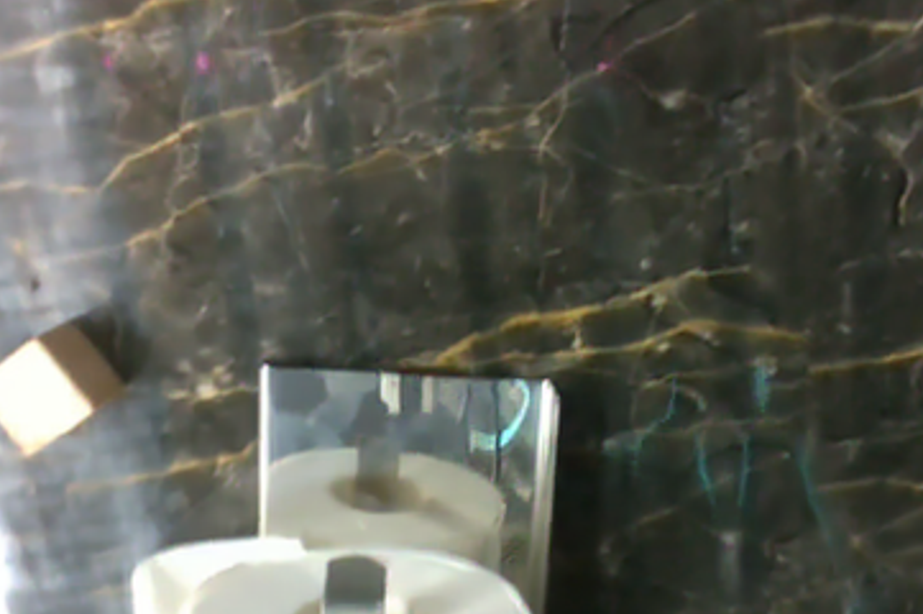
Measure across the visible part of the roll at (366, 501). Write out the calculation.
True size ≈ 8.1 cm
Edge pixels: (267, 491), (501, 515)
Size in pixels = √((501 - 267)² + (515 - 491)²) = 235 px
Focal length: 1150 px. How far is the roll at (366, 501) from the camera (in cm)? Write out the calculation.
Distance = focal length × true size / size in pixels = 1150 × 8.1 / 235 = 39.6 cm
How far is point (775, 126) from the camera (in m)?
0.356
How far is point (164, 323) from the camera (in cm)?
39.2
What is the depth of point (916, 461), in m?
0.381
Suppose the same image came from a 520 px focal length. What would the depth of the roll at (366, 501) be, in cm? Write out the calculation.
Distance = focal length × true size / size in pixels = 520 × 8.1 / 235 = 17.9 cm
